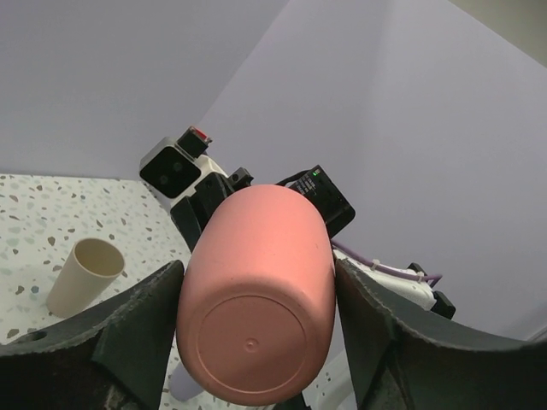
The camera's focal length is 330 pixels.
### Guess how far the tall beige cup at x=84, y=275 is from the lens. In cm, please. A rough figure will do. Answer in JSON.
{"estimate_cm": 51}

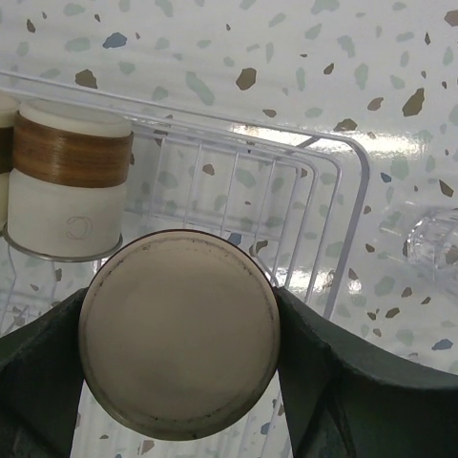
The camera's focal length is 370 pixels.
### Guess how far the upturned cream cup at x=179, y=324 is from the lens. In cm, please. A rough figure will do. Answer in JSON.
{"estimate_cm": 11}

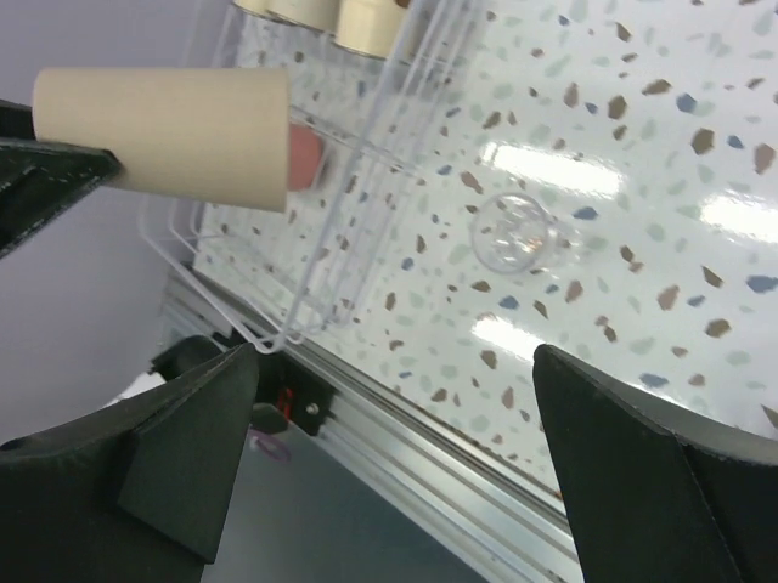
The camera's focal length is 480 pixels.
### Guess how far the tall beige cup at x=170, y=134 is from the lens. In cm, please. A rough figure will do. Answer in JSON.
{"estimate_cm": 25}

